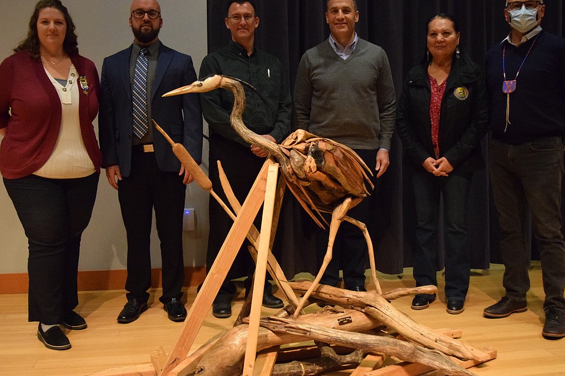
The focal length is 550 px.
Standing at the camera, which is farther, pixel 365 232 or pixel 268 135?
pixel 268 135

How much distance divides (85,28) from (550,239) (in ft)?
10.0

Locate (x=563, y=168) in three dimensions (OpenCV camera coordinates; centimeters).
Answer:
(147, -10, 282)

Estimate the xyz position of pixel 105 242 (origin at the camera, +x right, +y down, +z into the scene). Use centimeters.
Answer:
(-117, 36, 368)

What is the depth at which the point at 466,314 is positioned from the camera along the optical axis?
10.1ft

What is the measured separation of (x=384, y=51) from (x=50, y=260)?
7.55ft

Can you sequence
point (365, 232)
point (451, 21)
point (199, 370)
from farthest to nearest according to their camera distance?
point (451, 21) → point (365, 232) → point (199, 370)

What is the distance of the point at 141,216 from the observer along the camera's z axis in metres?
3.12

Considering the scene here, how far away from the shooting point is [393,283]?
375 centimetres

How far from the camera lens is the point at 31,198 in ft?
8.82

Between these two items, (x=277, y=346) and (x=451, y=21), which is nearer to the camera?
(x=277, y=346)

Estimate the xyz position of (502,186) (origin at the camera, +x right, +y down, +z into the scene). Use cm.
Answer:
(121, -1, 299)

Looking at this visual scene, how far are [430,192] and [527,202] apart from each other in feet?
1.74

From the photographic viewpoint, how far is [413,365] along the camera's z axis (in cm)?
230

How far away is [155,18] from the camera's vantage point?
9.89ft

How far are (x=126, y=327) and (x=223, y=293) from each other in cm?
56

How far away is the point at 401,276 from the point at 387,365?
4.99ft

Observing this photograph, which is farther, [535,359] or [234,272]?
[234,272]

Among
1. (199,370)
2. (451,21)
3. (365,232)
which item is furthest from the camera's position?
(451,21)

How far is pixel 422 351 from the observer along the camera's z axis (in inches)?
86.4

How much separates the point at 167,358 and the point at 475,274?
8.36ft

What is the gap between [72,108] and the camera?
2.76 m

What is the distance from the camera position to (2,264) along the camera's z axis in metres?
3.64
